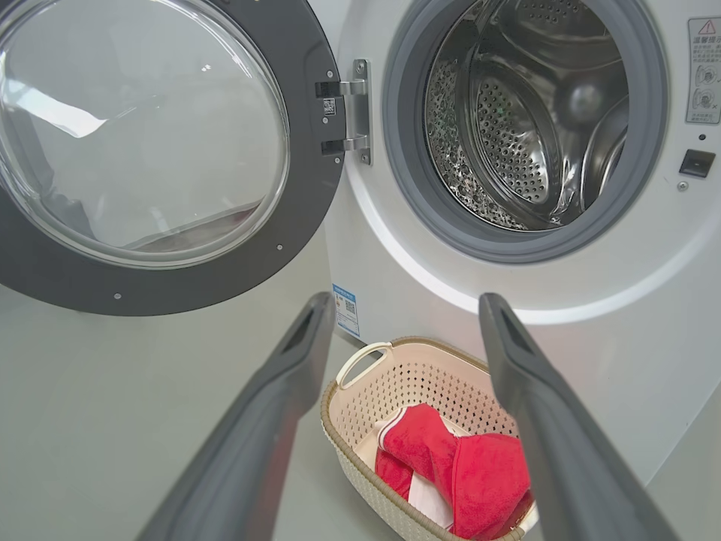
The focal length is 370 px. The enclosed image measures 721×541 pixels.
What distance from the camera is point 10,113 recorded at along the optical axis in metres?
0.317

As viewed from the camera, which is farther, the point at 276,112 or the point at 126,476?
the point at 126,476

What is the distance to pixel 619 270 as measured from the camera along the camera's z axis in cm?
34.6

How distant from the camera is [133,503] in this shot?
19.51 inches

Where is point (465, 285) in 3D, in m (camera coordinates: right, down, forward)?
(0.141, 0.020, 0.491)

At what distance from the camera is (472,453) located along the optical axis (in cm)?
39.2

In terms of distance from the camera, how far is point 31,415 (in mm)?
629

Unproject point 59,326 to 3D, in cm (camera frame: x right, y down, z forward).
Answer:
(-64.8, 12.1, 83.1)

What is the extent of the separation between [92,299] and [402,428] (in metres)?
0.383

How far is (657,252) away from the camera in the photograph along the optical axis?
315mm

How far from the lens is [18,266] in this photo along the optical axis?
366 mm

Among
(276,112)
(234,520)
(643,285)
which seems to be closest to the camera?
(234,520)

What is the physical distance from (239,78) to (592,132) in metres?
0.547

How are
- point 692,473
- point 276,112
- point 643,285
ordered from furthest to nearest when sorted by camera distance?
point 692,473
point 276,112
point 643,285

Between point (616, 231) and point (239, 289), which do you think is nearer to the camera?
point (616, 231)

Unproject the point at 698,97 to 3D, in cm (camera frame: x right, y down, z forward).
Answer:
(25.7, -13.3, 25.4)

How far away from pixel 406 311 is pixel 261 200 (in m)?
0.267

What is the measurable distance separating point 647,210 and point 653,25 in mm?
148

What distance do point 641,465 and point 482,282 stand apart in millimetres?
283

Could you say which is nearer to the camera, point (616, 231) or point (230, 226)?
point (616, 231)

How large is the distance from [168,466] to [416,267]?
1.481ft

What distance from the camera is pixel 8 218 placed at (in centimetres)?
34.8

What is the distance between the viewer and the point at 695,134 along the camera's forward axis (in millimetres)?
264
